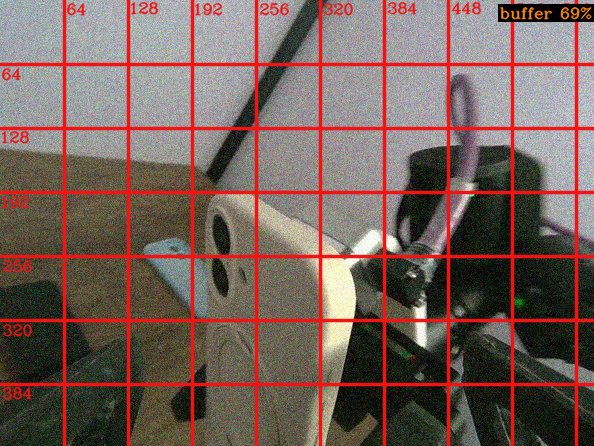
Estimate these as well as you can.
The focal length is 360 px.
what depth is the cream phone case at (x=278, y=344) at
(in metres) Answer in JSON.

{"answer_m": 0.118}

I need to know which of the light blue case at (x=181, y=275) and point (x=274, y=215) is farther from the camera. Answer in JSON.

{"answer": "light blue case at (x=181, y=275)"}

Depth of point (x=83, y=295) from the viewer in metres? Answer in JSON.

{"answer_m": 0.454}

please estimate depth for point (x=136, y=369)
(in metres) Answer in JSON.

{"answer_m": 0.094}

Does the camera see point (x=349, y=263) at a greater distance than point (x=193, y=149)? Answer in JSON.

{"answer": false}

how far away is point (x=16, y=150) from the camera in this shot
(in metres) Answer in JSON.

{"answer_m": 0.579}

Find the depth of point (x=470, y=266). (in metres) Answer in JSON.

{"answer_m": 0.224}

